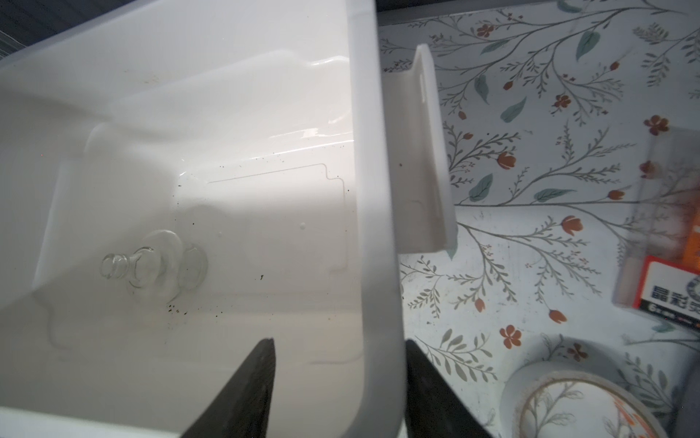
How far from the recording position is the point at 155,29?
6.64 inches

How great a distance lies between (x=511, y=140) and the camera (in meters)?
0.241

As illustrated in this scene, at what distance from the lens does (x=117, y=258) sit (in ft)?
0.849

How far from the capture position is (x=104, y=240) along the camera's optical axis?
256 millimetres

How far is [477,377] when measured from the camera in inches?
8.19

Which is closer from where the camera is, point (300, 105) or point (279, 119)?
point (300, 105)

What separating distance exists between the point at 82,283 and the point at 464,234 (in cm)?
36.9

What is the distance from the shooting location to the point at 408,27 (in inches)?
11.72

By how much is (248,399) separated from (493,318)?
0.222 meters

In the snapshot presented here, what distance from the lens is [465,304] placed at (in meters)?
0.222

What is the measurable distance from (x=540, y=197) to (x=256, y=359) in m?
0.263

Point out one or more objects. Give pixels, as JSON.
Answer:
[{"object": "clear flask", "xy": [151, 262]}]

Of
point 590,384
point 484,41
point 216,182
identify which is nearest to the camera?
point 590,384

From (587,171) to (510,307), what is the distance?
0.435 ft

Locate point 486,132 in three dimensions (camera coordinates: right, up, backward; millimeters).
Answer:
(152, 76, -248)

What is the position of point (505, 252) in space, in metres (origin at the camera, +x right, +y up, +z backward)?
(0.153, -0.034, -0.221)

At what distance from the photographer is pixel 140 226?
0.976 ft

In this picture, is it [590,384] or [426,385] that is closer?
[426,385]
